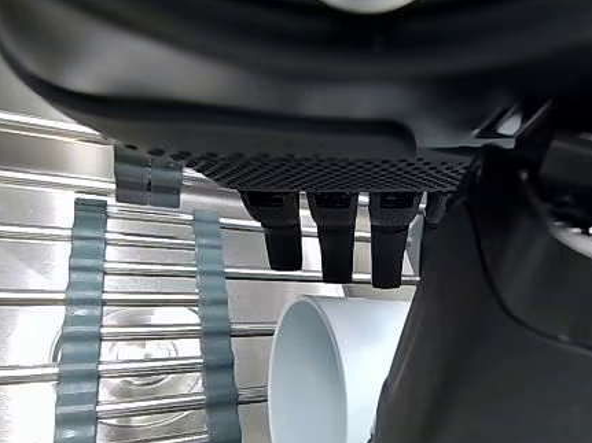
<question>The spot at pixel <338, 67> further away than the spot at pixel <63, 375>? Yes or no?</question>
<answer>no</answer>
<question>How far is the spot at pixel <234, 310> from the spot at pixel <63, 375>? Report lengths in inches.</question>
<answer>Estimated: 2.9 inches.</answer>
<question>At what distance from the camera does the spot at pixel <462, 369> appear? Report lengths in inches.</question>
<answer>It's 2.2 inches away.</answer>
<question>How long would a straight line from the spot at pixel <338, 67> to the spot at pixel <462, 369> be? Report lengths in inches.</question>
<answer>About 1.8 inches apart.</answer>
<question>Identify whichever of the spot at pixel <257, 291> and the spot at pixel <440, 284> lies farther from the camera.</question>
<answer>The more distant is the spot at pixel <257, 291>.</answer>
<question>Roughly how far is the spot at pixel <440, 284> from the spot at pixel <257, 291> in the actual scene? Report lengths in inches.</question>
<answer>Estimated: 7.1 inches.</answer>
